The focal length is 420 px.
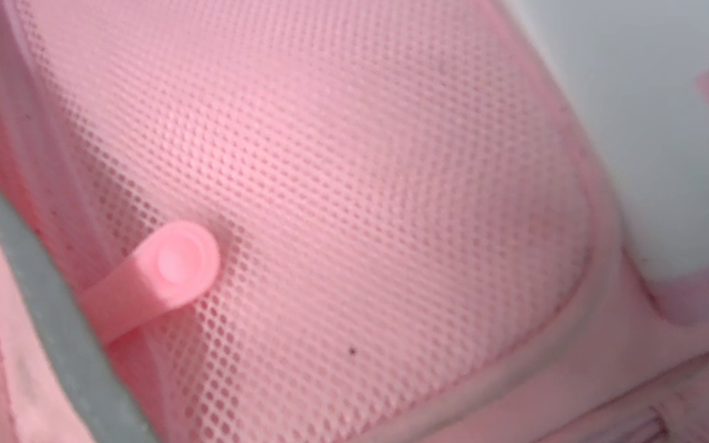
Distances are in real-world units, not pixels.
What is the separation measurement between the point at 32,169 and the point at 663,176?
0.394 ft

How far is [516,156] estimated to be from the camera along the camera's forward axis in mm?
85

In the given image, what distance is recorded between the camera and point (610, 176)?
0.092 metres

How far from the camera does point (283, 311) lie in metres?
0.072

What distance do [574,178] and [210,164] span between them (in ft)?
0.216

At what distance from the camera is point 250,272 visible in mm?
72

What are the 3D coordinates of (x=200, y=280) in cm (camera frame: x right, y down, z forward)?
(-2.7, 1.0, 6.9)

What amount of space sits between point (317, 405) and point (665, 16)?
0.301ft

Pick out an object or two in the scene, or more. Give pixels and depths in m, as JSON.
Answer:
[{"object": "bag", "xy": [275, 154], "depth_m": 0.077}]

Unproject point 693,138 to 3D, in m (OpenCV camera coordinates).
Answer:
(0.059, -0.013, 0.093)

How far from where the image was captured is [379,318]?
0.075 metres

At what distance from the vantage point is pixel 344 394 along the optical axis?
0.073m

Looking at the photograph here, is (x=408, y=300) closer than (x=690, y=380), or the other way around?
(x=408, y=300)

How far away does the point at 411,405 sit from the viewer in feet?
0.243

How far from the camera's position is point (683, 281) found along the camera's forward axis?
95 millimetres
